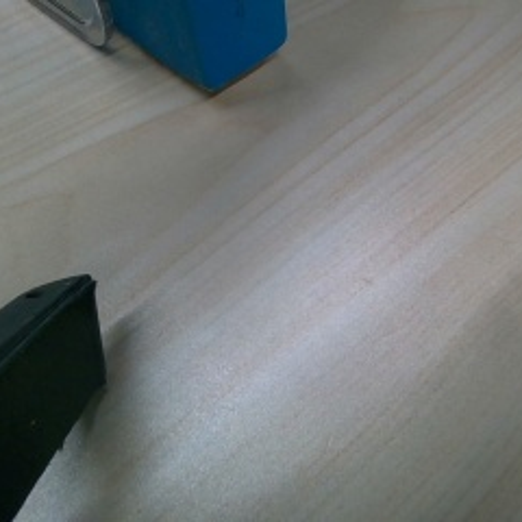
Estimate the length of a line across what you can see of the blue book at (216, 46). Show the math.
True span ≈ 4.1 cm
Edge pixels: (140, 46), (279, 46)
Span in pixels = 279 - 140 = 139 px
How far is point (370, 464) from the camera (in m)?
0.091
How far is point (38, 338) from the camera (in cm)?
6.7
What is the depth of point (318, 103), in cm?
13.2
